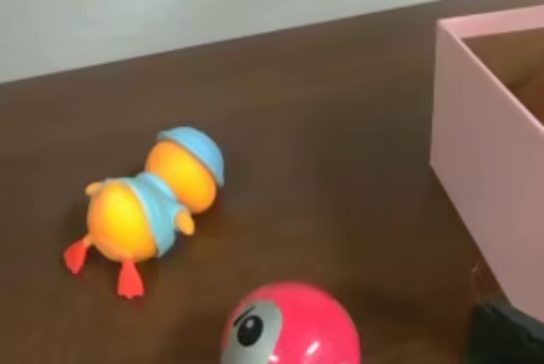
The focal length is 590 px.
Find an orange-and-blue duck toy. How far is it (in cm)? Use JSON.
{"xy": [141, 207], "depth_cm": 33.6}
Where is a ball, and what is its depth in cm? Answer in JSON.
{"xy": [290, 357], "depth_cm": 22.4}
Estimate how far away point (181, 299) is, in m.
0.33
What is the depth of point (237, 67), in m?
0.57
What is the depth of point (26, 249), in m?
0.39
